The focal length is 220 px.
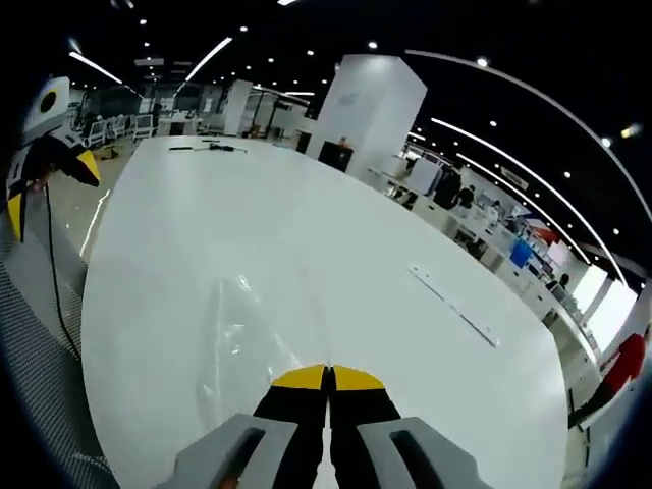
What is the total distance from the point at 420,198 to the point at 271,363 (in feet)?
7.765

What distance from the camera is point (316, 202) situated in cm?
62.5

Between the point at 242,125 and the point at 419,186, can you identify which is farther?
the point at 242,125

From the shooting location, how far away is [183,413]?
0.114 m

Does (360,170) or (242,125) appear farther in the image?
(242,125)

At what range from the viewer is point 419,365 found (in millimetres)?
247

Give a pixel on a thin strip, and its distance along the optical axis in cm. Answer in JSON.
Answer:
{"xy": [453, 303], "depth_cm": 41.6}

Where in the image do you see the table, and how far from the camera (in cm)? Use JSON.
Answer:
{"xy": [336, 234], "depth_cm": 48.3}

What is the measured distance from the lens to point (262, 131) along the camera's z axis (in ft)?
17.488

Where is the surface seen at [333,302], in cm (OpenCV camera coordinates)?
(1.0, 5.7, 29.8)

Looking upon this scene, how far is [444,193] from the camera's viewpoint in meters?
2.042

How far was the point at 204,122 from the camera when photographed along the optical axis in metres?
4.215

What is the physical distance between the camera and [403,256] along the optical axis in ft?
1.715

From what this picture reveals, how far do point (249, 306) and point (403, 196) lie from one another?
13.138 feet

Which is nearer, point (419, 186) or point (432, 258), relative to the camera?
point (432, 258)

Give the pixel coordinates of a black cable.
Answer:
(52, 258)

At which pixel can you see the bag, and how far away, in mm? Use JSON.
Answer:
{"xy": [239, 336], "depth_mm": 202}

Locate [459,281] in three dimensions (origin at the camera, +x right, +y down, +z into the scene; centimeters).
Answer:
(38.1, 5.7, 53.1)

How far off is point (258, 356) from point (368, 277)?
246mm

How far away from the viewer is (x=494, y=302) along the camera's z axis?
0.522 m

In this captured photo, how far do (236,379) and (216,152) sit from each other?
3.310 ft
